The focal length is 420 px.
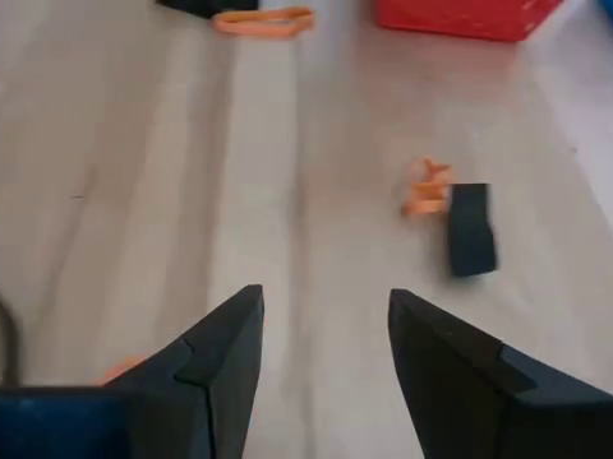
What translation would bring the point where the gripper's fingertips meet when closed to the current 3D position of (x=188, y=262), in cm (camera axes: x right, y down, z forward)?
(-6.5, -0.3, 9.2)

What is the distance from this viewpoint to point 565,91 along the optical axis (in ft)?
1.081

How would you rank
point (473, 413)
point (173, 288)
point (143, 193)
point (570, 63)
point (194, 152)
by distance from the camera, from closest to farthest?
point (473, 413)
point (173, 288)
point (143, 193)
point (194, 152)
point (570, 63)

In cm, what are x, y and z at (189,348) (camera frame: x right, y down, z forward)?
(-2.0, 2.0, 6.8)

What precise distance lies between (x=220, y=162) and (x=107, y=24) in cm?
15.3

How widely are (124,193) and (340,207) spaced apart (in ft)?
0.387

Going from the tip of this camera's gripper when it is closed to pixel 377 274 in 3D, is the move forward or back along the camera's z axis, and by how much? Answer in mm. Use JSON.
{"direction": "forward", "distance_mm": 105}

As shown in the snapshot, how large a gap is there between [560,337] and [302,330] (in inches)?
5.17

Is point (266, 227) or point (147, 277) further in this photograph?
point (266, 227)

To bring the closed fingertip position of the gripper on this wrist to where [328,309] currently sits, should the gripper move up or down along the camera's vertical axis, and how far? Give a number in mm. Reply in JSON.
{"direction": "down", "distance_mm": 19}

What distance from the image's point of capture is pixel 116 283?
0.190 m

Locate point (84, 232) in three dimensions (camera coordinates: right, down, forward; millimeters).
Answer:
(-111, 2, 201)

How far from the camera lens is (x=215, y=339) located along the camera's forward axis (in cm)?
7.2

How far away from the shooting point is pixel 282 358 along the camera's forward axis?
184 mm

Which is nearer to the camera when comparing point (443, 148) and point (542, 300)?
point (542, 300)

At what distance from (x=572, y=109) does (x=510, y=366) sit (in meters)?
0.324

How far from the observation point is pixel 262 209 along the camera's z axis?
22.5 cm

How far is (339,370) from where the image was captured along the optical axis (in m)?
0.185

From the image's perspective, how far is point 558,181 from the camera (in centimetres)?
27.3

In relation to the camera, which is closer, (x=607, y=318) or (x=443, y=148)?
(x=607, y=318)

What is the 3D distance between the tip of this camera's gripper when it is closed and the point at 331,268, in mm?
103

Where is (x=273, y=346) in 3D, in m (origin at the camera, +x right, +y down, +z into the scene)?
(-0.015, 0.053, 0.186)

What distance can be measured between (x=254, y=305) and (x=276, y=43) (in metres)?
0.268

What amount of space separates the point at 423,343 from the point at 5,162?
0.773ft

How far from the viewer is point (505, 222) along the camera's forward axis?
24.7 centimetres

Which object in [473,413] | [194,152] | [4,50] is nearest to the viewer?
[473,413]

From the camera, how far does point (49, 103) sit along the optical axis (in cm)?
24.2
